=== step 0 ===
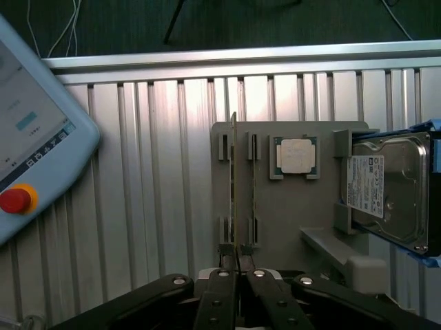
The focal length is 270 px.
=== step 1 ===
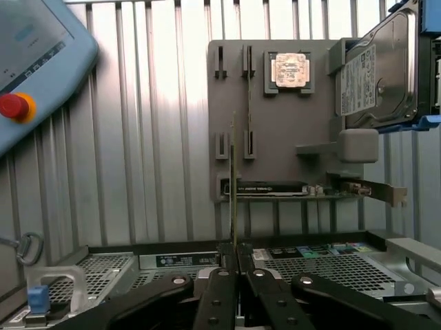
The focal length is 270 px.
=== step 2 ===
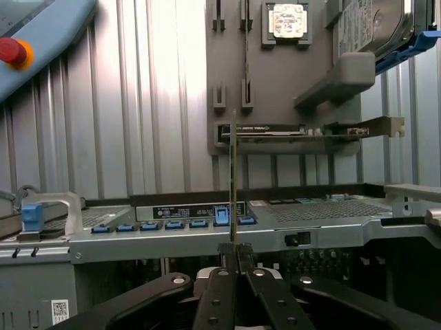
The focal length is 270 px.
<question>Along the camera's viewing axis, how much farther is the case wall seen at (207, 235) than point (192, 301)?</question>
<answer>The case wall seen at (207, 235) sits 106 mm further back.</answer>
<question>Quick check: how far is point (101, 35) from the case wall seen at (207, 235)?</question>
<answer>roughly 322 mm</answer>
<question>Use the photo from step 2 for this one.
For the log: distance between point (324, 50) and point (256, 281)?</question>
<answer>I get 353 mm.</answer>
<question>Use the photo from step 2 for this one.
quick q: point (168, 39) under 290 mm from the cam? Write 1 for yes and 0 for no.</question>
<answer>0</answer>
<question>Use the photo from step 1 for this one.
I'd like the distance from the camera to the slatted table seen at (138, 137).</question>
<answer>It's 368 mm away.</answer>
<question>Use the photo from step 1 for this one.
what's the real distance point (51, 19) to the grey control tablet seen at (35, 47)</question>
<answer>roughly 41 mm</answer>
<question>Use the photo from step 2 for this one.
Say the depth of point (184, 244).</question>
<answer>Depth: 203 mm.</answer>
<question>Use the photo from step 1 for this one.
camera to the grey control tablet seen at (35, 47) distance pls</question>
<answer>That's 333 mm.</answer>
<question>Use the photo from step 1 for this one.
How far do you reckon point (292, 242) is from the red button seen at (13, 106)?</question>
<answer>About 380 mm, straight-line.</answer>
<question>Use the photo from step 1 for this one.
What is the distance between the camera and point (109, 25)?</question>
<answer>364 mm or so.</answer>
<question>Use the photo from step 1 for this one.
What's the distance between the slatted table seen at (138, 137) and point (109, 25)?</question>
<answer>My estimate is 156 mm.</answer>
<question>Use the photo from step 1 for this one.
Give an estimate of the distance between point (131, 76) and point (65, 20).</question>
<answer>Just about 98 mm.</answer>
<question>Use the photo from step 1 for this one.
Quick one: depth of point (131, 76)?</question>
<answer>Roughly 366 mm.</answer>
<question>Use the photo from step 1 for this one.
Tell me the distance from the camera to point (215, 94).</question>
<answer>Estimated at 362 mm.</answer>
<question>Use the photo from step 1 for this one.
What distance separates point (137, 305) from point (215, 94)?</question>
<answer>~313 mm</answer>
